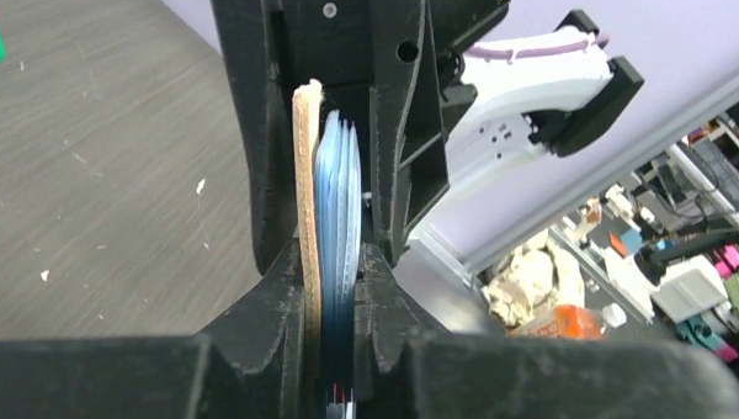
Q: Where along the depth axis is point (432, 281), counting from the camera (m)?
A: 0.910 m, roughly.
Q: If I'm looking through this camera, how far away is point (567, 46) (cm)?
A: Close to 45.6 cm.
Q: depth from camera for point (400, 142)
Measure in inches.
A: 7.7 in or so.
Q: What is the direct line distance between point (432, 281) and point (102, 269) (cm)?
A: Somewhere around 54.6 cm.
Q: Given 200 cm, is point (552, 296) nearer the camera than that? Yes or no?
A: yes
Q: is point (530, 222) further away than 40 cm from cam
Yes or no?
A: yes
